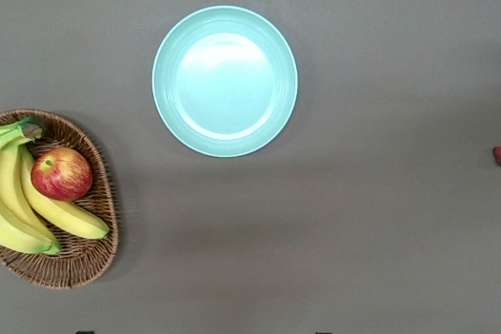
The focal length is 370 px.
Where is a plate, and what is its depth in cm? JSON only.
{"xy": [225, 80], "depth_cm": 51.9}
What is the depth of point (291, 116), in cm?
53.5
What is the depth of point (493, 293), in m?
0.62
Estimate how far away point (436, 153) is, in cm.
54.9
